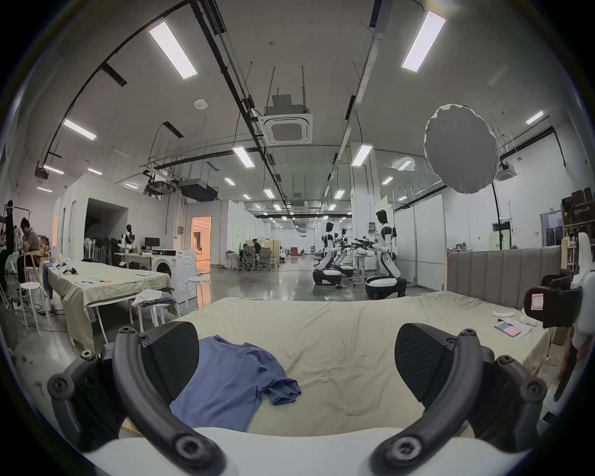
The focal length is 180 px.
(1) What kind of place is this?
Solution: It is a large indoor workspace or lab with several robots and cloth-covered tables.
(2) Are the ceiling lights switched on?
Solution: Yes, they are on.
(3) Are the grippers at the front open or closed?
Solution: They look open.
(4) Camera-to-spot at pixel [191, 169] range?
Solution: 7.07 metres
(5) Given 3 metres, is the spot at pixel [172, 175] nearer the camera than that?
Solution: no
